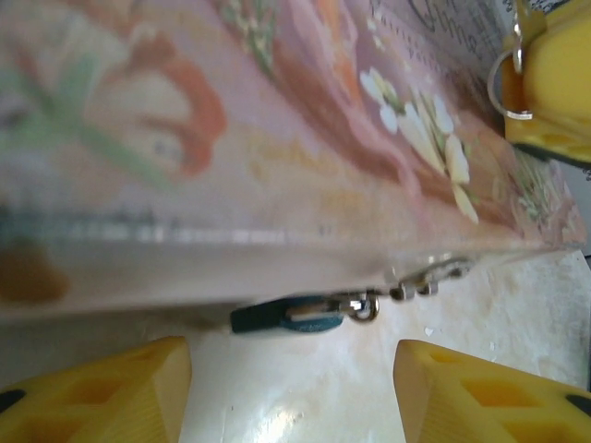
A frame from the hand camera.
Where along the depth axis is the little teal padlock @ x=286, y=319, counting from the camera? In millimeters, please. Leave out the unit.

98

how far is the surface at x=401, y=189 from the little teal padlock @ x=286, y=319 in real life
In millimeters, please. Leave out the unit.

54

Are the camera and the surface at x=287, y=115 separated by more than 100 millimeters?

no

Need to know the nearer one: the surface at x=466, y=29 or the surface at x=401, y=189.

surface at x=401, y=189

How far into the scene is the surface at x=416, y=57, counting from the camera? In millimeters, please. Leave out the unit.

83

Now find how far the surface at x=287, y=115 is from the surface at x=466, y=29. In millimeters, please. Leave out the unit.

109

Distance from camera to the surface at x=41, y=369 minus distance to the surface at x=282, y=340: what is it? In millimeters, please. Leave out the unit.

-50

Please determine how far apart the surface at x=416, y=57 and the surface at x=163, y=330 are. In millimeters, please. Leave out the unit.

102

